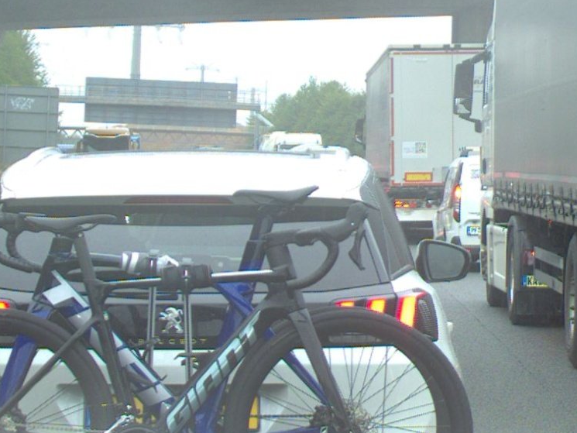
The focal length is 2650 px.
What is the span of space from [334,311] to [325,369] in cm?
45

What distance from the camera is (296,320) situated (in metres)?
7.19

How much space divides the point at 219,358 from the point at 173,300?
20cm

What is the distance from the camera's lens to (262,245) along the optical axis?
7356 millimetres

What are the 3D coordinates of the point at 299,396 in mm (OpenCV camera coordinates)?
(31, 495, 7352)

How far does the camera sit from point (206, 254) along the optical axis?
7.30 m

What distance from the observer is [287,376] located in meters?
7.22

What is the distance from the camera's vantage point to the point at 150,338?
287 inches

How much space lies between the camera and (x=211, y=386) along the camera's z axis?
295 inches

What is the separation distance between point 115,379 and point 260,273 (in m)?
0.63

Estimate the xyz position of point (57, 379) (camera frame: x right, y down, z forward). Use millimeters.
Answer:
(-674, 473, 7769)

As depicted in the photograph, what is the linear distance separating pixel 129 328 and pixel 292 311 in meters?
0.49

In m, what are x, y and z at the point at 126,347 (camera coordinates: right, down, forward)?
(-0.44, 0.36, 7.28)

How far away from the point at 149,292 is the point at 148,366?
0.21m

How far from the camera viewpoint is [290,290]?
7.23 metres

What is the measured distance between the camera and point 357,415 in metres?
7.26

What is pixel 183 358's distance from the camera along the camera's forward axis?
23.8 ft
